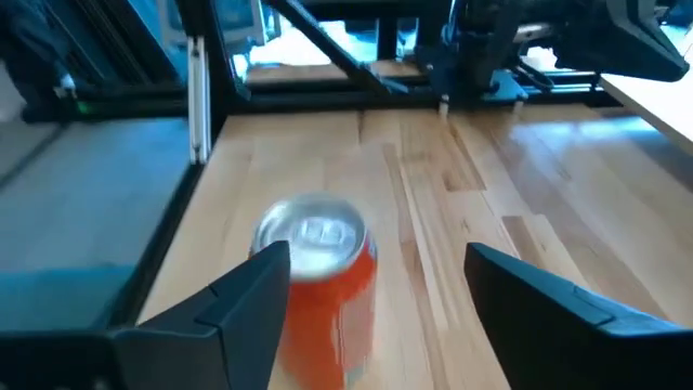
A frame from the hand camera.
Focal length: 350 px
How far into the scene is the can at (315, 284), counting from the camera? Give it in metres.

around 0.153m

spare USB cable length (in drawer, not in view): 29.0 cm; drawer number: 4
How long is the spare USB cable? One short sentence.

The spare USB cable is 29.0 cm long.

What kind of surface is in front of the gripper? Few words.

A light wooden tabletop

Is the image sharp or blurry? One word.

Blurry

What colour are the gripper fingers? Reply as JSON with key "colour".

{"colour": "black"}

